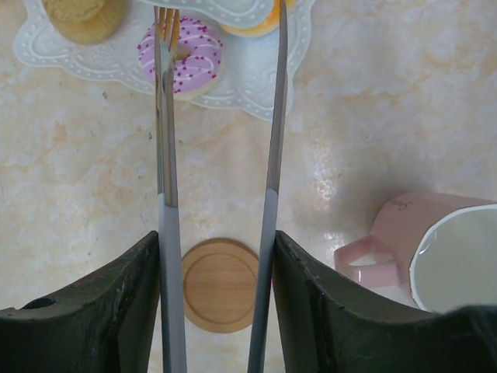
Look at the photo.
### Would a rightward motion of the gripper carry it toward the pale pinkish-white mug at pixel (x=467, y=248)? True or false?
true

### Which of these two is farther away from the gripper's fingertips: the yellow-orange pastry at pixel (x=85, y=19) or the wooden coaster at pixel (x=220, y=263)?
the yellow-orange pastry

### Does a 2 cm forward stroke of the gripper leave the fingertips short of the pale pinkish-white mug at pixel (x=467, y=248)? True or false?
true

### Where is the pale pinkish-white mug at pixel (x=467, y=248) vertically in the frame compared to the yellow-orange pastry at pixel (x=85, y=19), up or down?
down

